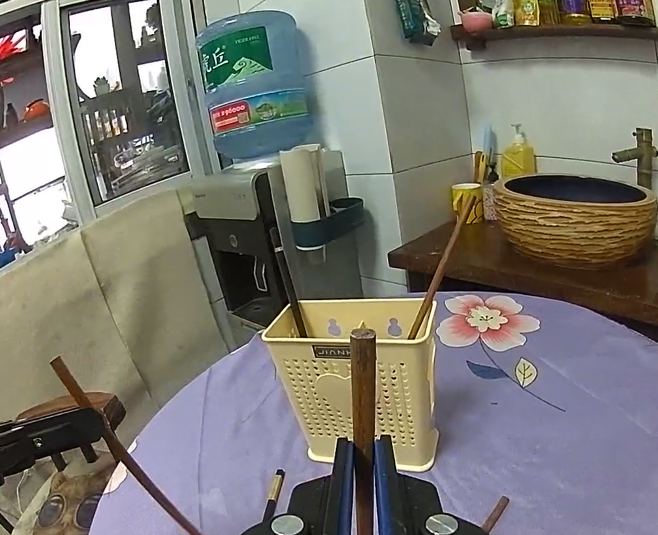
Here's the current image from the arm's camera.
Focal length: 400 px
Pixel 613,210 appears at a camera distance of 59.4 centimetres.
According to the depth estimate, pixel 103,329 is 97.1 centimetres from the camera.
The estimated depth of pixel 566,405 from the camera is 36.9 centimetres.
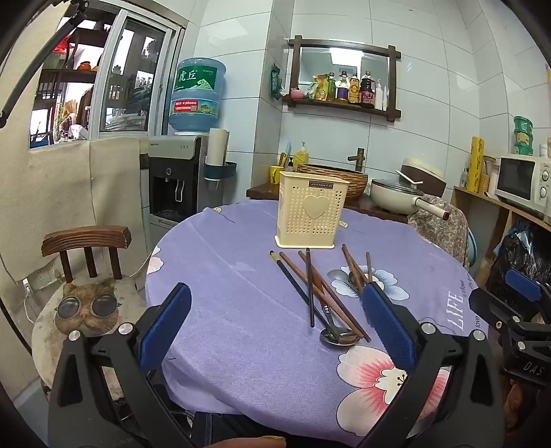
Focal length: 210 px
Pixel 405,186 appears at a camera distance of 85.2 centimetres.
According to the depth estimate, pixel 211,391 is 15.2 centimetres from the camera.
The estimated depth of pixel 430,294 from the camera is 29.4 centimetres.
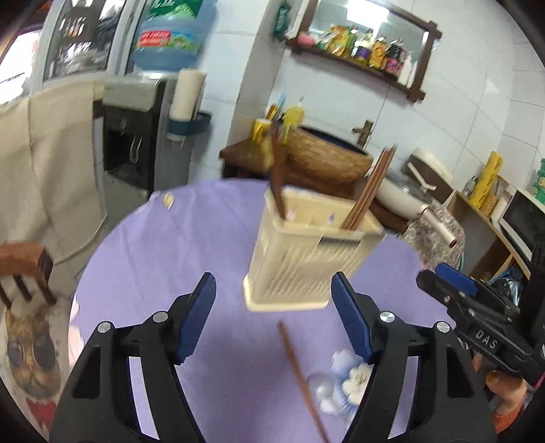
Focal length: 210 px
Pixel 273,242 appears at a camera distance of 20.1 centimetres.
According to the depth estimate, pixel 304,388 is 19.2 centimetres from the camera.
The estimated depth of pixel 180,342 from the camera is 6.2 centimetres.
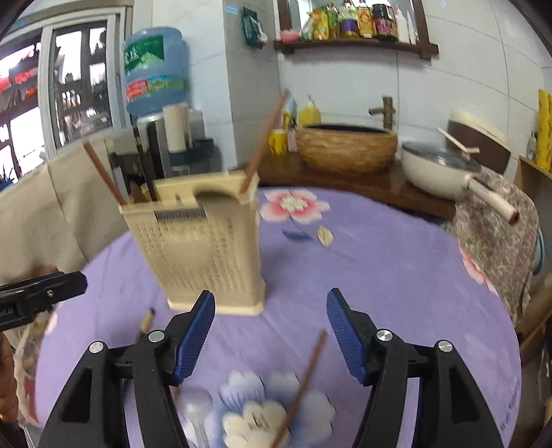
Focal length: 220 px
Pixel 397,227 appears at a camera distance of 39.6 centimetres.
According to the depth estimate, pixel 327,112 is 96.8 centimetres from the camera.
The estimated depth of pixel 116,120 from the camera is 76.6 centimetres.
